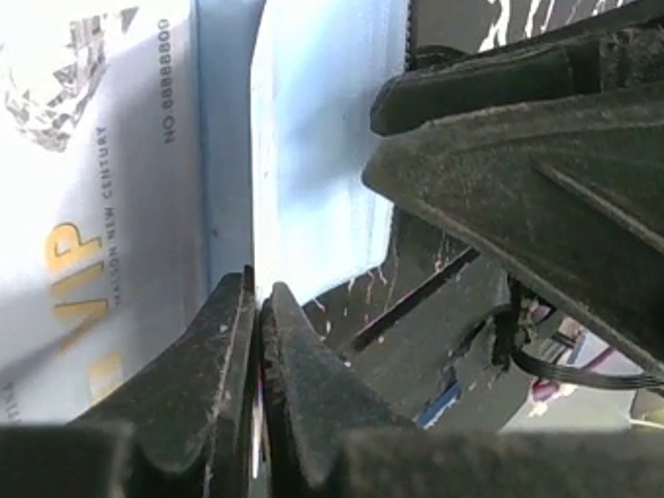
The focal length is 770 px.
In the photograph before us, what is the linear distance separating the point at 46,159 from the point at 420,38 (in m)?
0.134

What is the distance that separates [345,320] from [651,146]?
4.70 inches

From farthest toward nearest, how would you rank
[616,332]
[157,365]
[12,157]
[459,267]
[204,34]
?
[459,267], [616,332], [204,34], [12,157], [157,365]

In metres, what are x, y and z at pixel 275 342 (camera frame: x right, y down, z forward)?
(-0.008, 0.013, 0.108)

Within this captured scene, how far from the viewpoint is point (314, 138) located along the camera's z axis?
0.186 metres

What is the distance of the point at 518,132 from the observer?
0.158 metres

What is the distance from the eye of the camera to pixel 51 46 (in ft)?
0.405

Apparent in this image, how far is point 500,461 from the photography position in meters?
0.034

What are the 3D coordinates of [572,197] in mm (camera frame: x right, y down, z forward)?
(50, -11, 165)

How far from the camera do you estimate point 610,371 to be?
1.393 ft

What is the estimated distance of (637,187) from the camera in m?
0.161

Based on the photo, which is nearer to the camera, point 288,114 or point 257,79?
point 257,79

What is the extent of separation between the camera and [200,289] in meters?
0.173

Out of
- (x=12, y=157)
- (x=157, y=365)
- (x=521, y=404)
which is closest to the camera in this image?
(x=157, y=365)

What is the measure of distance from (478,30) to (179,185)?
0.142 meters

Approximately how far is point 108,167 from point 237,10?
39mm

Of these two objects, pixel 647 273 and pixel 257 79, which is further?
pixel 647 273

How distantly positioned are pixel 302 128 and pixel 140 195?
0.156 feet

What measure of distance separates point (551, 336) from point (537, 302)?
4.0 cm

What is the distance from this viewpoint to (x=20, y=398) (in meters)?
0.143

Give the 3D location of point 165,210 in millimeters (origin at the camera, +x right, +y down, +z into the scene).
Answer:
(-34, -8, 157)

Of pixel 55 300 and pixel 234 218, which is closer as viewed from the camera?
pixel 55 300

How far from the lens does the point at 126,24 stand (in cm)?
13.4
